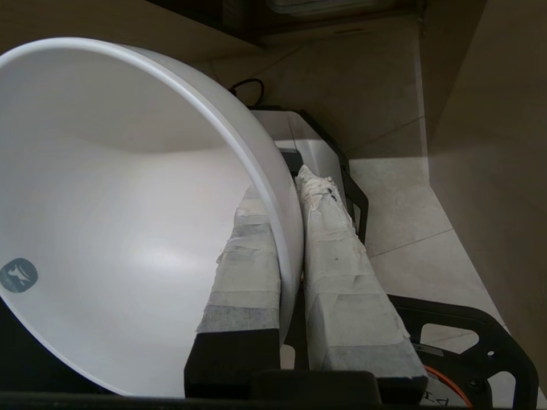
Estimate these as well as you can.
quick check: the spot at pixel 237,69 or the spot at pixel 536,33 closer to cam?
spot at pixel 536,33

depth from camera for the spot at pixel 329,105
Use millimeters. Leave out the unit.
1079

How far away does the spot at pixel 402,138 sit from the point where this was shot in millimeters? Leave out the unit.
1051

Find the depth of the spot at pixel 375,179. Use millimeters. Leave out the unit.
1098

